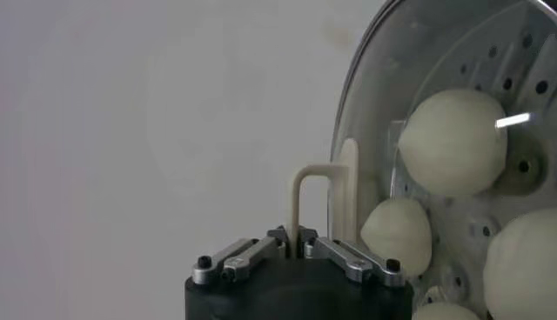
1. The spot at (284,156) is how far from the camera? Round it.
Around 0.52 m.
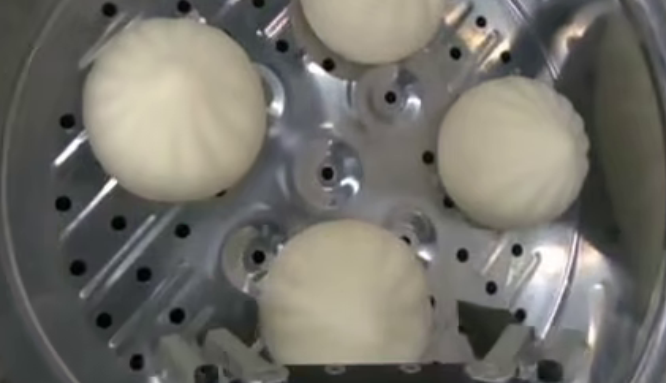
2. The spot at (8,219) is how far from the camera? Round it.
Around 0.21 m.
